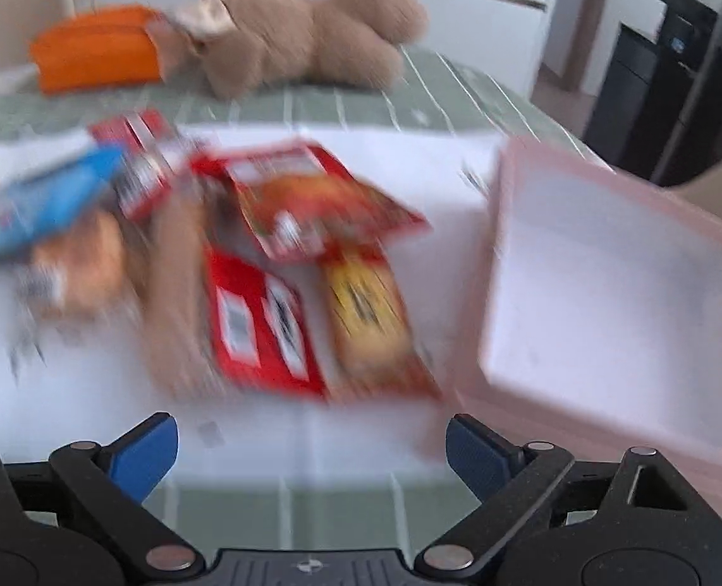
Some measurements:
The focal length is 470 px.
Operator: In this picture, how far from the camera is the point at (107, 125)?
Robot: I'd say 0.348 meters.
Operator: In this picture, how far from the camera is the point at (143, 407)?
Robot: I'd say 0.195 meters.
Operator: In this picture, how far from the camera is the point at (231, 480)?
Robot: I'd say 0.179 meters.
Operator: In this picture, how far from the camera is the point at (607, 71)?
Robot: I'd say 1.824 meters.
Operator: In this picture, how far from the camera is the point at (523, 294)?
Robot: I'd say 0.273 meters.
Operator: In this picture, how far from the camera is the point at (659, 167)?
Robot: I'd say 1.938 meters.
